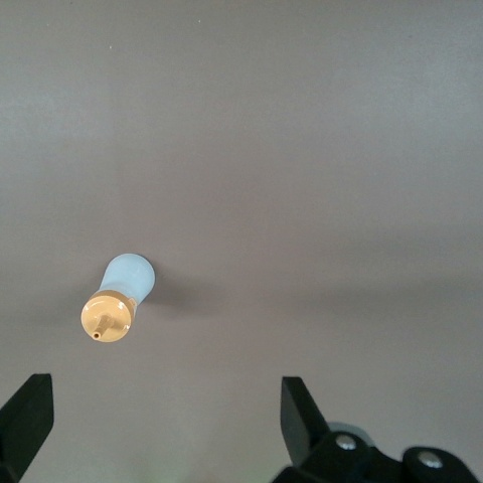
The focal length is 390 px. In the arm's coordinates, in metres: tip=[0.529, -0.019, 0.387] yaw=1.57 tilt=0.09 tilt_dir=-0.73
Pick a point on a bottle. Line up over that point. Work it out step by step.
Bottle: pixel (129, 276)
Spot straight below the gripper: (202, 235)
Error right in the image ≈ -0.089 m
Error up in the image ≈ -0.039 m
Image right, in the arm's axes = (cos(yaw), sin(yaw)) = (cos(1.57), sin(1.57)) = (0.001, 1.000)
Image up, in the arm's axes = (-sin(yaw), cos(yaw)) = (-1.000, 0.001)
Move = error right × image right + error up × image up = -0.089 × (0.001, 1.000) + (-0.039) × (-1.000, 0.001) = (0.039, -0.089) m
Target = tip + move = (0.529, -0.019) + (0.039, -0.089) = (0.568, -0.108) m
Length of the move = √(0.039² + (-0.089)²) = 0.097 m
Lined up before moving (within 0.02 m)? 0.097 ≥ 0.02, so no
